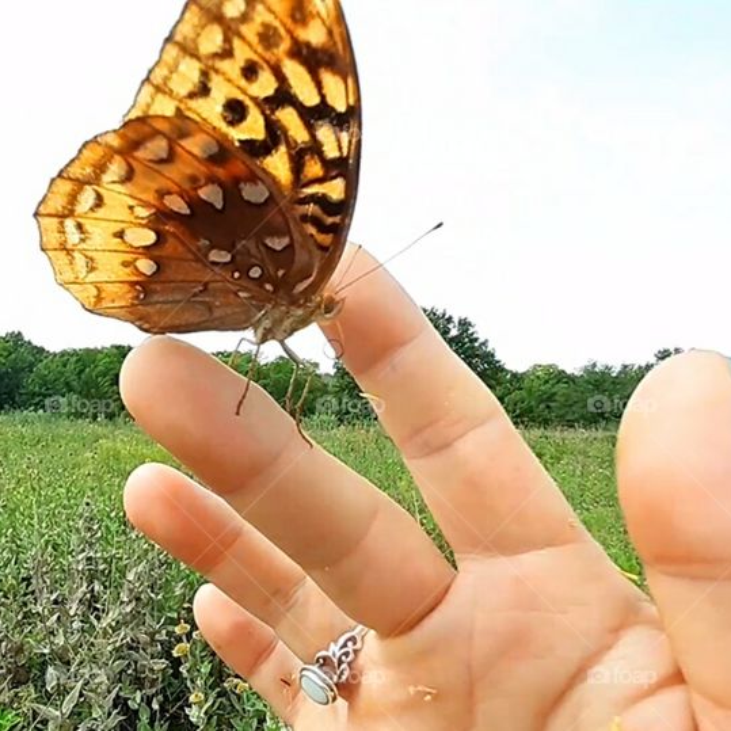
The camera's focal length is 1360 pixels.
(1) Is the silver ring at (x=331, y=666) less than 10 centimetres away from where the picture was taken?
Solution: No
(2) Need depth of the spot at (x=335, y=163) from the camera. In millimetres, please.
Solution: 250
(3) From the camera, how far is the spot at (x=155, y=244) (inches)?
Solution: 10
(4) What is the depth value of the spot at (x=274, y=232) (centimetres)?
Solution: 25
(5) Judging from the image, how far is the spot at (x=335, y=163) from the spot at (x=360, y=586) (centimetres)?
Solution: 8
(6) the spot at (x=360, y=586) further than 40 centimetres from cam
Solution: No
